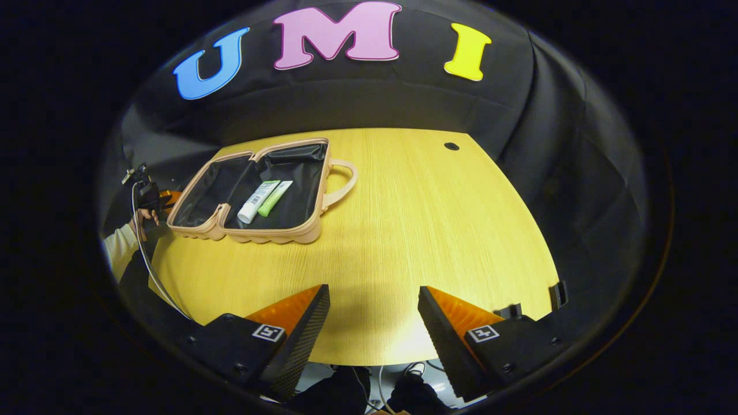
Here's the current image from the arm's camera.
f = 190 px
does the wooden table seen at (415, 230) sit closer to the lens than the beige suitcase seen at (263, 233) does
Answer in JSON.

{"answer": false}

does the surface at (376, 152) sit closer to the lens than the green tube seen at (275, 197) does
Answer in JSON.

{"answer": false}

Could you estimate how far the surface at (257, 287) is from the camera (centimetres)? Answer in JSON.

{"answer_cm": 27.7}

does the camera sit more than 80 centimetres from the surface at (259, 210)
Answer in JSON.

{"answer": false}

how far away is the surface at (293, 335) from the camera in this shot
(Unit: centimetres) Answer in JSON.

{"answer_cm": 7.0}

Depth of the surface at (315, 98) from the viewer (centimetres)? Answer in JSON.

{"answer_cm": 47.6}

